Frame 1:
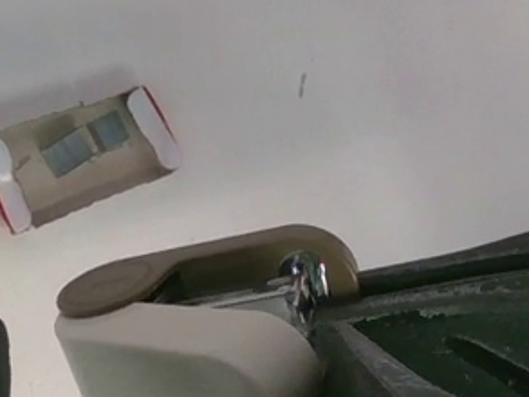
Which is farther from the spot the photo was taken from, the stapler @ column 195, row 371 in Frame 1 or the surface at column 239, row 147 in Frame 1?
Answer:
the surface at column 239, row 147 in Frame 1
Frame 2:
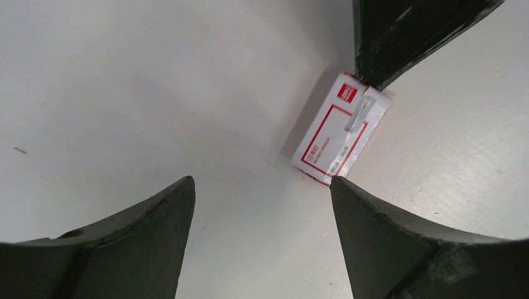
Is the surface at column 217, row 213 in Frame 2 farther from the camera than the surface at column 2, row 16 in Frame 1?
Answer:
nope
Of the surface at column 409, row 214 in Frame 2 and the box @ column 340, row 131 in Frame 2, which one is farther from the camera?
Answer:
the box @ column 340, row 131 in Frame 2
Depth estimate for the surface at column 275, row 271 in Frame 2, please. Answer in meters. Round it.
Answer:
0.20 metres
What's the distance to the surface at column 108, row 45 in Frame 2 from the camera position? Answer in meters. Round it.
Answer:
0.22 metres
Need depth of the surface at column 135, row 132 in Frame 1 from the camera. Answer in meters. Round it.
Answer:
0.32 metres
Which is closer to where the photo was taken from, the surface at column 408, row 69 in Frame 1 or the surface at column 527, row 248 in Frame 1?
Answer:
the surface at column 527, row 248 in Frame 1
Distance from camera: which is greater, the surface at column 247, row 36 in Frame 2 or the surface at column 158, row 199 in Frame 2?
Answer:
the surface at column 247, row 36 in Frame 2
